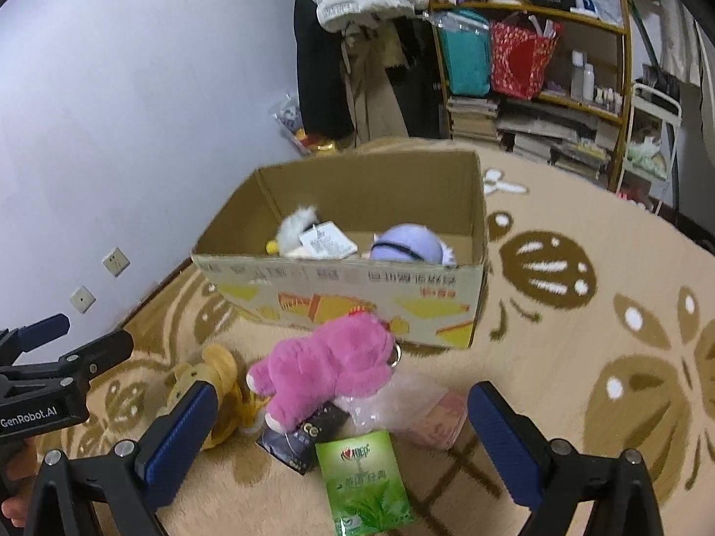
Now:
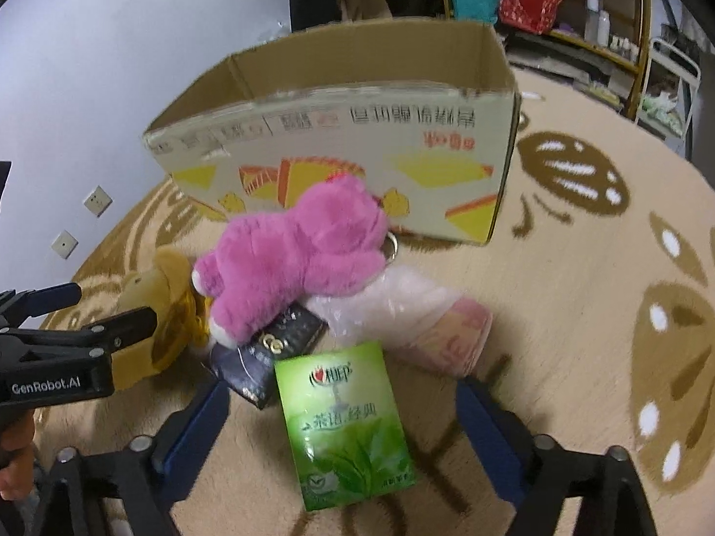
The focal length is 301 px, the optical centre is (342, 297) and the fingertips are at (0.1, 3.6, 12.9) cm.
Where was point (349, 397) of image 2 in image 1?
[368, 467]
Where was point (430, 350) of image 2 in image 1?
[423, 433]
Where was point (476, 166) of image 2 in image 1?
[457, 306]
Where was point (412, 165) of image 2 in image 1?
[412, 305]
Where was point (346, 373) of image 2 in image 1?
[365, 452]
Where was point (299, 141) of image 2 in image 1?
[328, 285]
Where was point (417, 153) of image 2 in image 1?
[415, 299]
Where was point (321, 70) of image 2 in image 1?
[338, 192]
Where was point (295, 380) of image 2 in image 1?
[331, 457]
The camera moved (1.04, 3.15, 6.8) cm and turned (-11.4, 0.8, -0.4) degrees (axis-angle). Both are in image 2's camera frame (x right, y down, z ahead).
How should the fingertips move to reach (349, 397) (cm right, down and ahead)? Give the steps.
In image 1: (368, 467)
Lens distortion: too large to triangulate
Depth by eye ≈ 12.8 cm
Right of the camera = (x − centre x) × depth ÷ focal length = (349 − 342) × 12.8 ÷ 301 = 0.3 cm
Down from the camera = (y − centre y) × depth ÷ focal length = (397 − 297) × 12.8 ÷ 301 = 4.3 cm
Offset = (right, down, depth) − fingertips = (0.3, 4.3, 12.8) − (0.1, 3.6, 12.9) = (0.2, 0.7, -0.1) cm
Is that point where the fingertips would close? yes
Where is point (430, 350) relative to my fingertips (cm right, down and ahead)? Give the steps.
In image 1: (423, 433)
Lens distortion: too large to triangulate
Depth by eye ≈ 14.4 cm
Right of the camera ≈ 4.4 cm
Down from the camera ≈ 2.7 cm
Offset = (right, down, depth) − fingertips = (4.4, 2.7, 14.4) − (0.1, 3.6, 12.9) = (4.3, -0.9, 1.5) cm
Is that point where the fingertips would close? no
